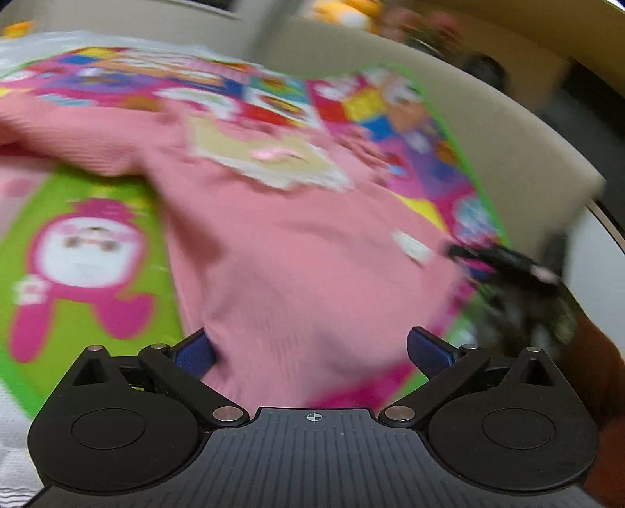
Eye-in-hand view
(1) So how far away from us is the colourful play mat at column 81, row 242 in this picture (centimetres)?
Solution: 14.3 cm
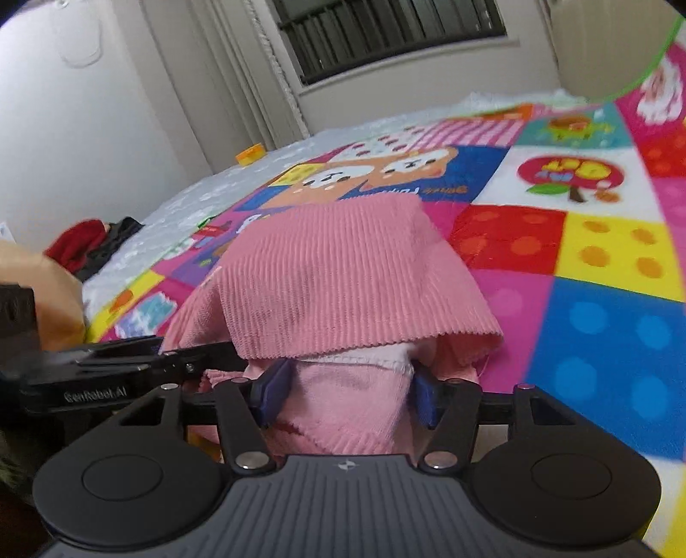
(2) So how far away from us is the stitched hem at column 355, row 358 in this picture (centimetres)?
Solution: 12.4 cm
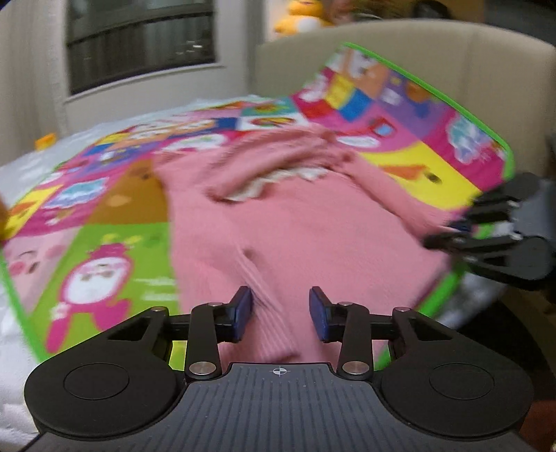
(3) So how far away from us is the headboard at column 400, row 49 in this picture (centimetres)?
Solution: 45.2 cm
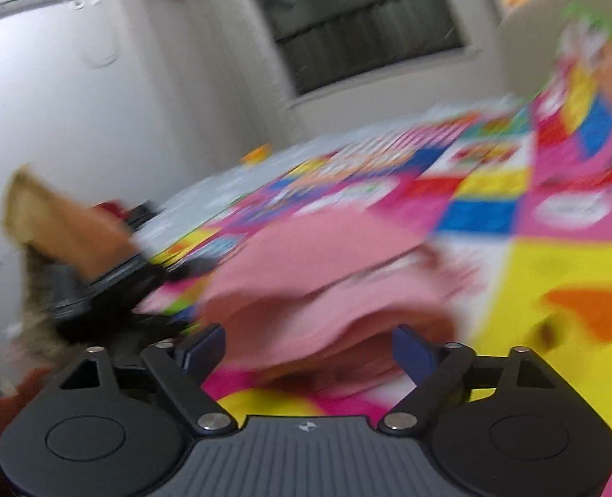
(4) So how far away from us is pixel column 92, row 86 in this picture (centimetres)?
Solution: 142.2 cm
